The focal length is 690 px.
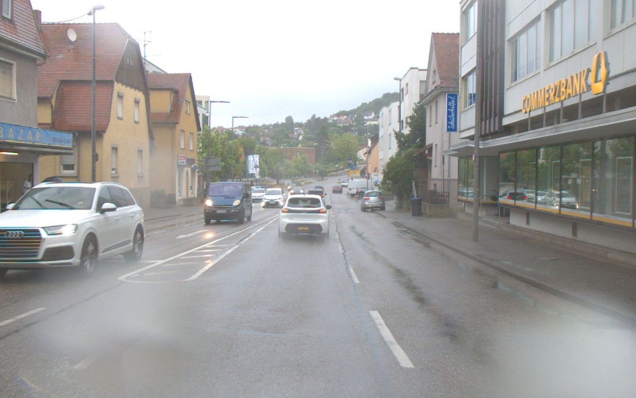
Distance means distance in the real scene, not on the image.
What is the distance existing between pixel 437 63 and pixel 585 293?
37.3 metres

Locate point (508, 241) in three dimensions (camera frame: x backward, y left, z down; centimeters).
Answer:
(-2219, -611, 129)

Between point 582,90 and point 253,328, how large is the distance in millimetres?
11292

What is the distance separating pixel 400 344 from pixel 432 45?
144 ft

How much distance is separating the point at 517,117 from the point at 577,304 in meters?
15.6

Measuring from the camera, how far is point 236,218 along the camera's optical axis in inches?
1285

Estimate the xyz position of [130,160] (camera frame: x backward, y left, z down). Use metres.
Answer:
(-41.68, 11.43, -2.26)

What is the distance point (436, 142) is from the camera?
1869 inches

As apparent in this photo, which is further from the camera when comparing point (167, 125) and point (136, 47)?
point (167, 125)

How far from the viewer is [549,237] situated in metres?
21.2

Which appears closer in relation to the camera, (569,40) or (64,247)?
(64,247)

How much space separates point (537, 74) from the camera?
23.3 meters

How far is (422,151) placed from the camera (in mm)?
49267

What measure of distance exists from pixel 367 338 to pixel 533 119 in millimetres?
17346

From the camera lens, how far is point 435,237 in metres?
24.4

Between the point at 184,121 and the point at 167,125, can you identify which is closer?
the point at 167,125

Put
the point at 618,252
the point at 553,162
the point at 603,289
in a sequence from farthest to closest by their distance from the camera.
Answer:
1. the point at 553,162
2. the point at 618,252
3. the point at 603,289

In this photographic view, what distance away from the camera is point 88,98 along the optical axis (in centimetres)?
3772

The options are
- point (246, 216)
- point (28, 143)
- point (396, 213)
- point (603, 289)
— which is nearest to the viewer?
point (603, 289)

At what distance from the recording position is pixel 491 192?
105ft

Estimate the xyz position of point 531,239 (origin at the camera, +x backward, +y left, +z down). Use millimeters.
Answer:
(-22785, -7034, 1265)

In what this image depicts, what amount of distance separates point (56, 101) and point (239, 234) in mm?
17558

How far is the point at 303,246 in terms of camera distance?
2111 cm
